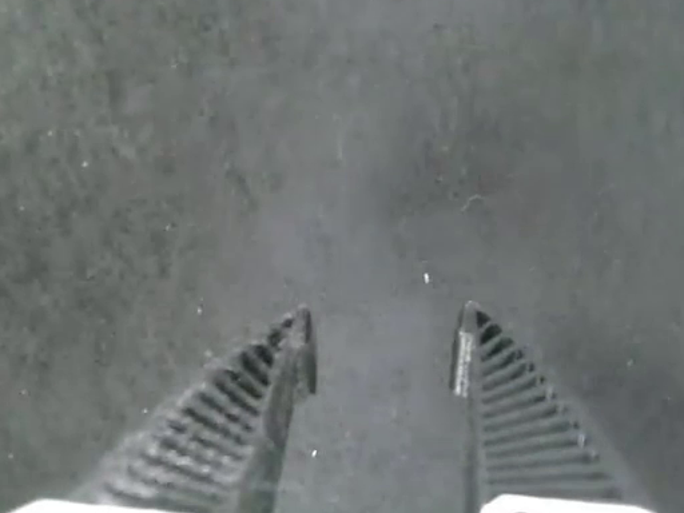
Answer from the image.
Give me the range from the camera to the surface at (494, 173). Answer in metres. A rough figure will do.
Approx. 0.15 metres

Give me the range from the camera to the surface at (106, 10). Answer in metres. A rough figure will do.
Approx. 0.16 metres

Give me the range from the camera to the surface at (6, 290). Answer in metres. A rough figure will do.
Approx. 0.17 metres

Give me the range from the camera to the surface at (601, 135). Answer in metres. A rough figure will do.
Approx. 0.15 metres

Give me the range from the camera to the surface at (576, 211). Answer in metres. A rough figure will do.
Approx. 0.15 metres

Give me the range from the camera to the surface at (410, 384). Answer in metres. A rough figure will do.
Approx. 0.16 metres

